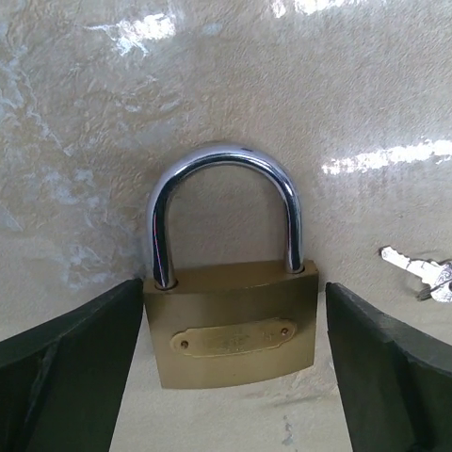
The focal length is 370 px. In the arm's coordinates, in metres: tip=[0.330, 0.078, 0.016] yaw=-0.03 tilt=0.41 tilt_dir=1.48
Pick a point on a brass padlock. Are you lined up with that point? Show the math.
Brass padlock: pixel (229, 330)
Spot straight below the gripper: (233, 289)
Offset right in the picture ≈ -0.002 m
Offset up in the picture ≈ -0.009 m
Picture right, in the arm's axes = (cos(yaw), sin(yaw)) = (cos(-0.03), sin(-0.03)) = (1.000, -0.030)
Picture up, in the arm's axes = (-sin(yaw), cos(yaw)) = (0.030, 1.000)
Move = offset right × picture right + offset up × picture up = -0.002 × (1.000, -0.030) + (-0.009) × (0.030, 1.000) = (-0.002, -0.009) m
Goal = tip + move = (0.330, 0.078) + (-0.002, -0.009) = (0.328, 0.069) m
Distance to move = √((-0.002)² + (-0.009)²) = 0.009 m
Lined up (within 0.02 m)? 0.009 < 0.02, so yes
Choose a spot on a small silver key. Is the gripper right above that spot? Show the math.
Small silver key: pixel (431, 273)
Spot straight below the gripper: (233, 289)
Offset right in the picture ≈ 0.085 m
Offset up in the picture ≈ 0.003 m
Picture right, in the arm's axes = (cos(yaw), sin(yaw)) = (cos(-0.03), sin(-0.03)) = (1.000, -0.030)
Picture up, in the arm's axes = (-sin(yaw), cos(yaw)) = (0.030, 1.000)
Move = offset right × picture right + offset up × picture up = 0.085 × (1.000, -0.030) + 0.003 × (0.030, 1.000) = (0.085, 0.000) m
Goal = tip + move = (0.330, 0.078) + (0.085, 0.000) = (0.415, 0.078) m
Distance to move = √(0.085² + 0.000²) = 0.085 m
Lined up (within 0.02 m)? 0.085 ≥ 0.02, so no
